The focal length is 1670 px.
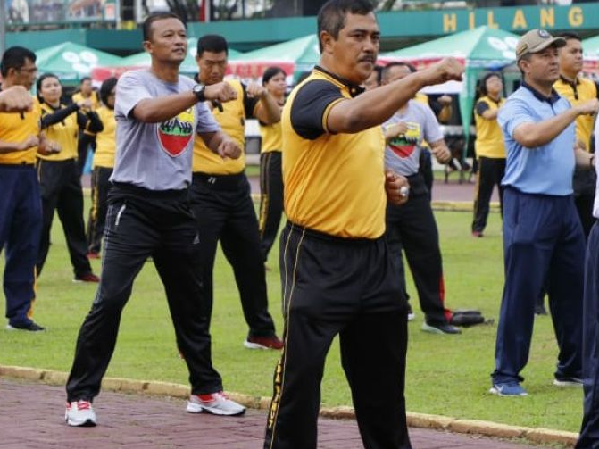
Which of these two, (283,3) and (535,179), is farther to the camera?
(283,3)

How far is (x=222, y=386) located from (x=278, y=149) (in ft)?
21.0

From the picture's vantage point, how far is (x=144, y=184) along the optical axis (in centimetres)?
900

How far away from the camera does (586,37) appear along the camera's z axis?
123ft

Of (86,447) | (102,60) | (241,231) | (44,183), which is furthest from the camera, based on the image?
(102,60)

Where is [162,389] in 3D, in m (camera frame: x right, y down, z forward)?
(-0.81, 0.98, 9.90)

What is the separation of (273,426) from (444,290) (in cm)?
702

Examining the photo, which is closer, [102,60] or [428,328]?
[428,328]

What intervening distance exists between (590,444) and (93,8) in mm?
44365

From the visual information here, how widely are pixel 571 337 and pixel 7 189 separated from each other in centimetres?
502

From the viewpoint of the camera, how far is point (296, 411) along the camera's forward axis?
6547 mm

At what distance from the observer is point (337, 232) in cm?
655

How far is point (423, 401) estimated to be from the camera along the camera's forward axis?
948 cm

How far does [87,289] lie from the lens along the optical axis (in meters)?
16.0

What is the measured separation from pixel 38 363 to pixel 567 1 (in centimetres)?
3430

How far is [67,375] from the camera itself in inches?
414

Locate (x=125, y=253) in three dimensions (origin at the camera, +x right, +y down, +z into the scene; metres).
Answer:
(-0.93, 0.15, 8.95)

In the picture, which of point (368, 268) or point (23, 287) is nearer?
point (368, 268)

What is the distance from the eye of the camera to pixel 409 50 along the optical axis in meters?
31.5

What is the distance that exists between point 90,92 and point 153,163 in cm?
1519

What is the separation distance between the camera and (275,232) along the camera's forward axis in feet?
52.2

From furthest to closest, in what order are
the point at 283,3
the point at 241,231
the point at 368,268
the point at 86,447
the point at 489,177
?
the point at 283,3 > the point at 489,177 > the point at 241,231 > the point at 86,447 > the point at 368,268

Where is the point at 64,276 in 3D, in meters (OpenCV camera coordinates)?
(-2.43, 0.54, 17.25)
